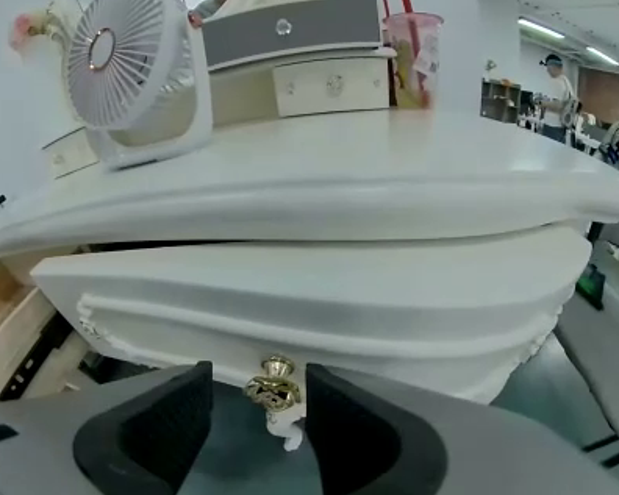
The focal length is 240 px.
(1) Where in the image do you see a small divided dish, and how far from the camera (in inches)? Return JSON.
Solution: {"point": null, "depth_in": null}
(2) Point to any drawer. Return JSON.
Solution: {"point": [314, 300]}
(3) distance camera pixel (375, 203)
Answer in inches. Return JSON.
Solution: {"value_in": 3.8}
